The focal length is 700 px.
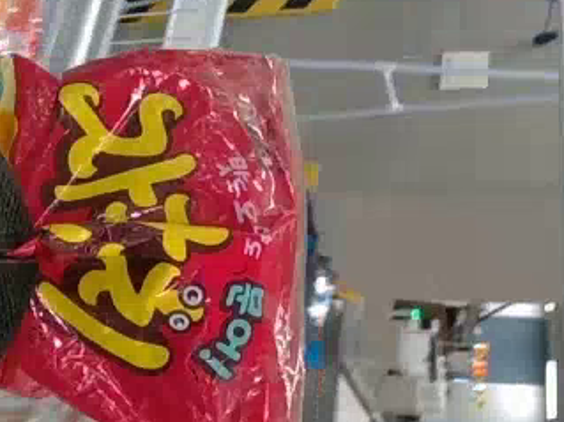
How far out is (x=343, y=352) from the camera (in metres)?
5.922

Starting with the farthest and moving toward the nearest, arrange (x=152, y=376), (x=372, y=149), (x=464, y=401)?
1. (x=464, y=401)
2. (x=372, y=149)
3. (x=152, y=376)

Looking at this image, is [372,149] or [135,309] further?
[372,149]

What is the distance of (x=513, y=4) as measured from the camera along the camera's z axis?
1918 millimetres

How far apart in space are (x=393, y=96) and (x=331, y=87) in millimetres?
303

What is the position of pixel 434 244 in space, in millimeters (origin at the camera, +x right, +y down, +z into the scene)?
(429, 97, 1976)

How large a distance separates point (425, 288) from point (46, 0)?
74.49 inches

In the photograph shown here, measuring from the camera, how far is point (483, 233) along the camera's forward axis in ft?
6.198

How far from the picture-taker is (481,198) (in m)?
1.732

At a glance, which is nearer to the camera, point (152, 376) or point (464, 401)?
point (152, 376)

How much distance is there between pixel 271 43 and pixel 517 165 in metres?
0.840

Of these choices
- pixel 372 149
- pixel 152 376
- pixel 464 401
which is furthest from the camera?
pixel 464 401

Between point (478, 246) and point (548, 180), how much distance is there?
1.192 ft

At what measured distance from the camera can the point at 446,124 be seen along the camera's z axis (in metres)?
1.788

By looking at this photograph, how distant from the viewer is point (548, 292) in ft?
7.093

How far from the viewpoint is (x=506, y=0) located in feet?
6.327

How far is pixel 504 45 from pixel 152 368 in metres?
1.859

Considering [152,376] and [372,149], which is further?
[372,149]

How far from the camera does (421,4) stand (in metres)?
2.020

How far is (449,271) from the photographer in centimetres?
211.8

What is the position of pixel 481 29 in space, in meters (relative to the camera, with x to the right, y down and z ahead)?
(0.538, -0.490, 1.915)

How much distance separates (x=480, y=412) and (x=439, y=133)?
288.03 inches

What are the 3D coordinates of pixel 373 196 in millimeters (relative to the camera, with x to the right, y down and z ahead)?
(232, -34, 1779)
